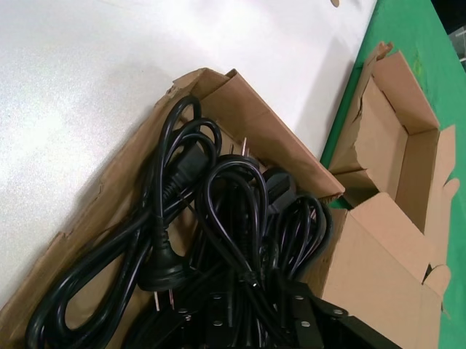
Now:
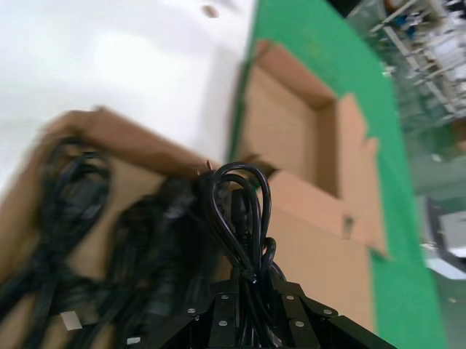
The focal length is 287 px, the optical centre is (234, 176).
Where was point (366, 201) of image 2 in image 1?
[436, 246]
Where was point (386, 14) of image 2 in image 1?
out of view
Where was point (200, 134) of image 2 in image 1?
[301, 128]
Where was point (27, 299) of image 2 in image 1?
[113, 262]
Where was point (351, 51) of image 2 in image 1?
[452, 79]
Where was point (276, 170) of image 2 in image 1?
[376, 190]
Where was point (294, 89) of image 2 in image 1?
[395, 106]
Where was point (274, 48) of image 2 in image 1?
[394, 55]
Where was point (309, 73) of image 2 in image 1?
[421, 92]
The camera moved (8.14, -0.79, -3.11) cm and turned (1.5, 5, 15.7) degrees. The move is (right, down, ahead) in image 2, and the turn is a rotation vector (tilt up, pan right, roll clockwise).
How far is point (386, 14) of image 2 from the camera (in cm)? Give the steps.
Same point in image 1: out of view, so can't triangulate
Depth ≈ 409.3 cm
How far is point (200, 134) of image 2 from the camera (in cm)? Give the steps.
Same point in image 1: (301, 128)
Lens distortion: small
Corrected for the turn = (301, 128) rotated by (-1.5, -5, -15.7) degrees = (261, 124)
Shift in x = 261 - 200 = 61 px
Pixels from centre = 261 - 234 = 27 px
Depth = (focal length · move right - pixels from centre · move ahead) / shift = (287 · 8.14 - 27 · (-3.11)) / 61 = (2336.18 - (-83.97)) / 61 = 2420.15 / 61 = 39.7 cm
